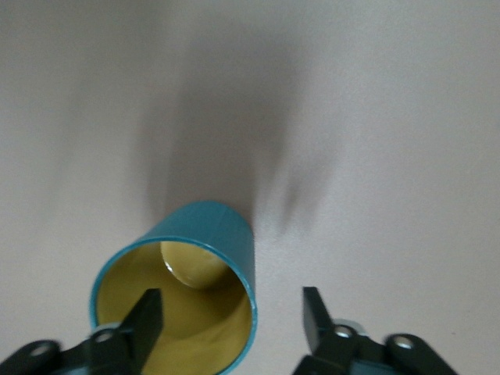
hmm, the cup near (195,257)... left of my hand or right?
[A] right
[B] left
[B]
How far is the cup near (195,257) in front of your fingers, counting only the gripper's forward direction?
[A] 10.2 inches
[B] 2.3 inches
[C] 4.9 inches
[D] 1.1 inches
[B]
